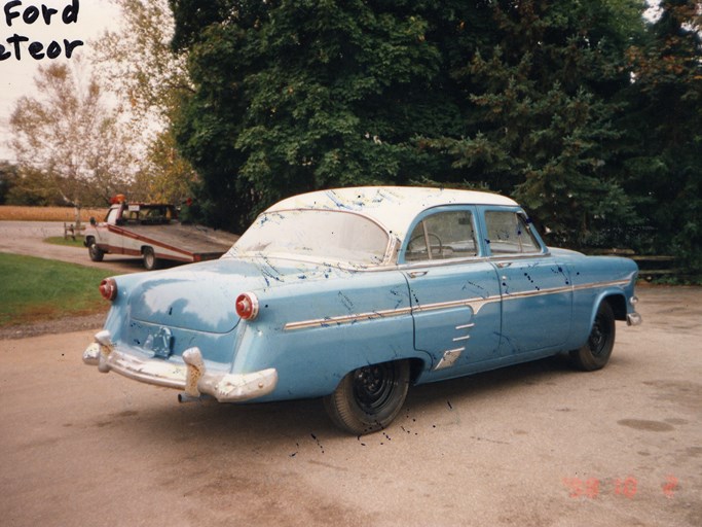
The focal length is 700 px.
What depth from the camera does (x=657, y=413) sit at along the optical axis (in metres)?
5.44

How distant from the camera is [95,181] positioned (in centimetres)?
3638

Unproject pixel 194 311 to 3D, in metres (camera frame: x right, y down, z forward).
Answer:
(-1.02, 0.31, 4.57)

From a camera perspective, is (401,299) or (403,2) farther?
(403,2)

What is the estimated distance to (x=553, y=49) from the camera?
17.6m

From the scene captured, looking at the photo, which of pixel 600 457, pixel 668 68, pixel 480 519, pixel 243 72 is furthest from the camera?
pixel 243 72

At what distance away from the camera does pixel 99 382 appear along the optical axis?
6.59 metres

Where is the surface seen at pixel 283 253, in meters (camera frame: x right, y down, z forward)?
(-0.52, -0.08, 5.41)

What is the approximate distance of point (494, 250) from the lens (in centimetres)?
601

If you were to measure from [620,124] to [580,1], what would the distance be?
355 cm

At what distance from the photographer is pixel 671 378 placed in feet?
21.8

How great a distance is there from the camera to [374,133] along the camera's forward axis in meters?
18.1

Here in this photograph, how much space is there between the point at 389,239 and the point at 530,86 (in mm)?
13255

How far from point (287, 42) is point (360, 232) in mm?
13435

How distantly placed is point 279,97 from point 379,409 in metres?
13.7

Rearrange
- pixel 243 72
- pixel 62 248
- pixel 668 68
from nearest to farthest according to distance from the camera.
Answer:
1. pixel 668 68
2. pixel 243 72
3. pixel 62 248

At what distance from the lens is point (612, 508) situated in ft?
11.9

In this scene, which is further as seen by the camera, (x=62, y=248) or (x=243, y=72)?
(x=62, y=248)

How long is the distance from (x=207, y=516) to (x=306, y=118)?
14.8 metres

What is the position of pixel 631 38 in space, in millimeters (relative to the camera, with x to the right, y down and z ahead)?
(7633, -6109, 19094)

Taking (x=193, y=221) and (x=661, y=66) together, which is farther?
(x=193, y=221)

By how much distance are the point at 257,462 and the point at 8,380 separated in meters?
3.56

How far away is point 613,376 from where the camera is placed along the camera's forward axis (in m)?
6.74
